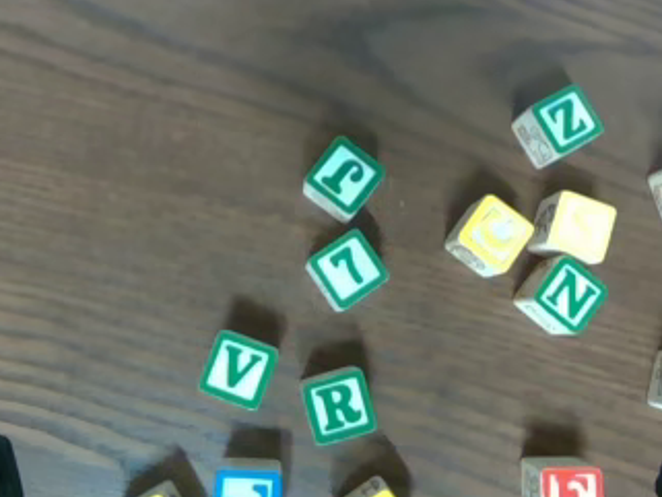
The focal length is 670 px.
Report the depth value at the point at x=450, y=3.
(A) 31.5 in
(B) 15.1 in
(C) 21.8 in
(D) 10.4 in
(B) 15.1 in
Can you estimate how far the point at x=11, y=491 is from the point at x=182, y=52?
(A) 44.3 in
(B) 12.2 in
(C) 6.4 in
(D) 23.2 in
(B) 12.2 in
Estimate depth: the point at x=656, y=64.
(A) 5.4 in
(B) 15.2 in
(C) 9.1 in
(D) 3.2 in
(B) 15.2 in
